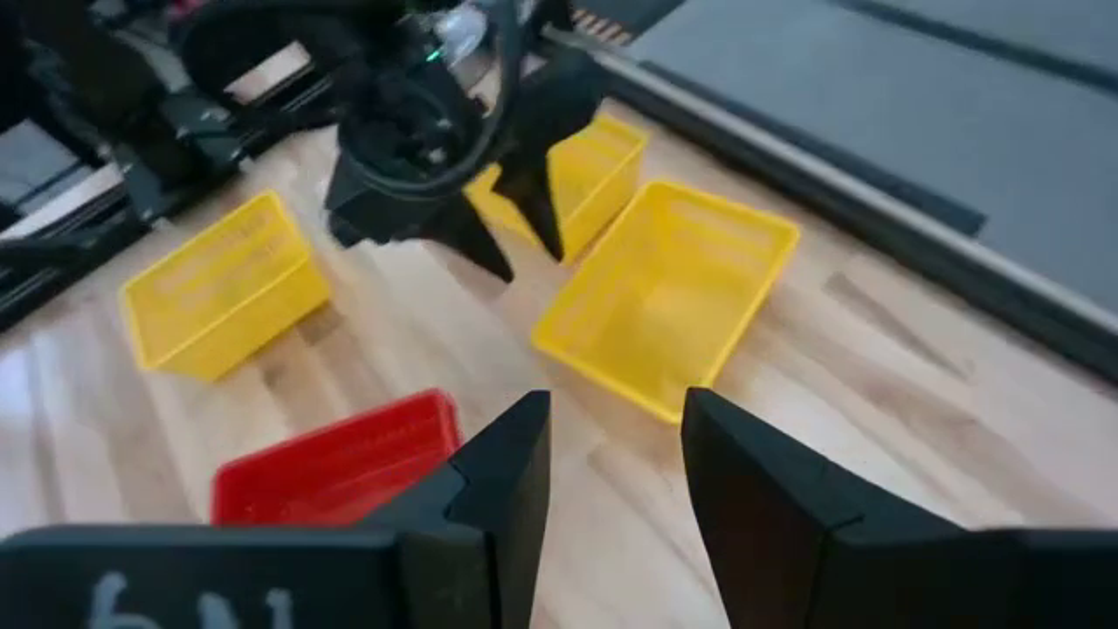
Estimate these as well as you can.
The yellow basket at x=250, y=243 measures 16.6 cm across.
Between the yellow basket at x=250, y=243 and the red basket at x=324, y=477, the nearer to the camera turns out to be the red basket.
Taking depth into account, the red basket at x=324, y=477 and the yellow basket at x=250, y=243 are 27.3 cm apart.
